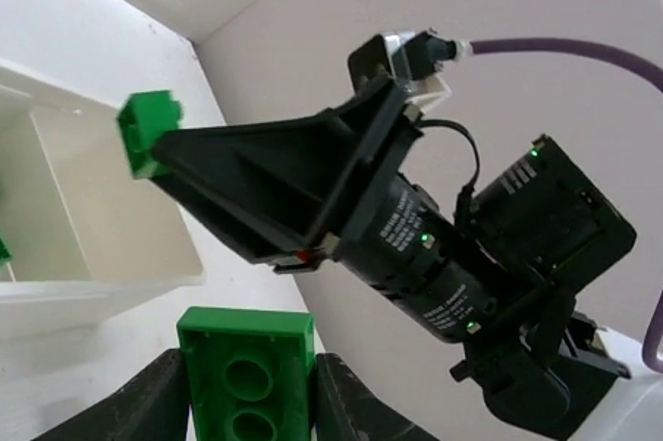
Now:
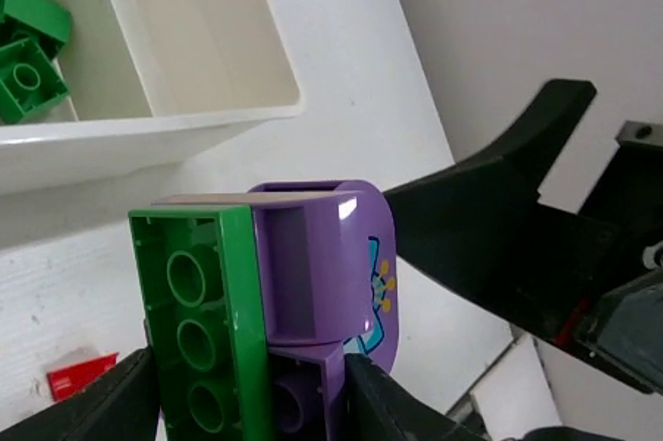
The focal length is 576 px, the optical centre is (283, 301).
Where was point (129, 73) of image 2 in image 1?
[73, 249]
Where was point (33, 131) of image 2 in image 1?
[18, 286]
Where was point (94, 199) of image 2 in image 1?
[27, 352]
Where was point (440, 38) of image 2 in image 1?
hidden
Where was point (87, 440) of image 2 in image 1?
on the gripper
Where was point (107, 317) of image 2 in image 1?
out of view
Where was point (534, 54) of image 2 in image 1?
hidden
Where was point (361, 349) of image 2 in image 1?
moved
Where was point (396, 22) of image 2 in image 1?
hidden
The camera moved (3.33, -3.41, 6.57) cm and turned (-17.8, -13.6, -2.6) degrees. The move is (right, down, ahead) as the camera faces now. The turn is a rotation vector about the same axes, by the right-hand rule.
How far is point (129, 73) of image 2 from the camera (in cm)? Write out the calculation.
Match in image 1: (73, 249)
Lens distortion: small
Corrected for the turn = (73, 249) rotated by (17.8, 13.6, 2.6) degrees = (215, 58)
Shift in x = 215 - 129 = 86 px
Pixels from centre = 215 - 283 = -68 px
Depth = (focal length · move right - pixels from centre · move ahead) / shift = (576 · 3.33 - (-68) · 6.57) / 86 = (1918.08 - (-446.76)) / 86 = 2364.84 / 86 = 27.5 cm
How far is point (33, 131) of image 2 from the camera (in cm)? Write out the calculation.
Match in image 1: (18, 286)
Lens distortion: small
Corrected for the turn = (18, 286) rotated by (17.8, 13.6, 2.6) degrees = (165, 98)
Shift in x = 165 - 33 = 132 px
Pixels from centre = 165 - 283 = -118 px
Depth = (focal length · move right - pixels from centre · move ahead) / shift = (576 · 3.33 - (-118) · 6.57) / 132 = (1918.08 - (-775.26)) / 132 = 2693.34 / 132 = 20.4 cm
